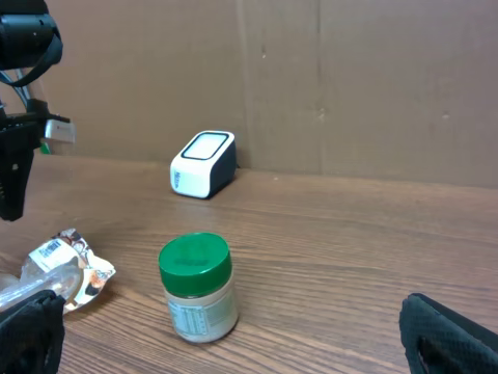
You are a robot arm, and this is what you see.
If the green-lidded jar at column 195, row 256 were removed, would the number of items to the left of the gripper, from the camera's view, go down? Yes
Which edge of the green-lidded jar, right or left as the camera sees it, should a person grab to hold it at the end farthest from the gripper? Left
